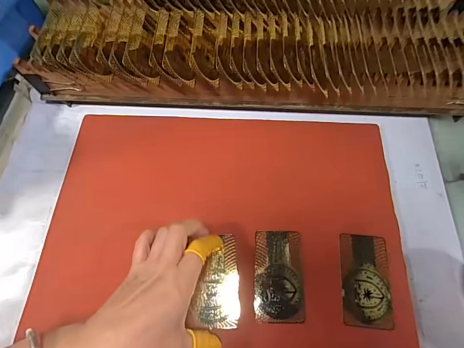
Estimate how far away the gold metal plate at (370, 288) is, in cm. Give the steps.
Edges: (364, 235), (370, 328)
Real size ≈ 9.6 cm
Size in the image = sqrt((370 - 364)^2 + (328 - 235)^2) = 93 px
Focal length ≈ 290 px
Distance = focal length * real size / size in the image = 290 * 9.6 / 93 = 29.9 cm
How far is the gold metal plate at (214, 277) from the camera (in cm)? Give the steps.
Edges: (213, 235), (213, 330)
Real size ≈ 9.7 cm
Size in the image = 330 - 235 = 95 px
Distance = focal length * real size / size in the image = 290 * 9.7 / 95 = 29.6 cm
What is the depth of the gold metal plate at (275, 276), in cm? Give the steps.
Edges: (279, 230), (278, 322)
Real size ≈ 9.5 cm
Size in the image = sqrt((279 - 278)^2 + (322 - 230)^2) = 92 px
Distance = focal length * real size / size in the image = 290 * 9.5 / 92 = 29.9 cm
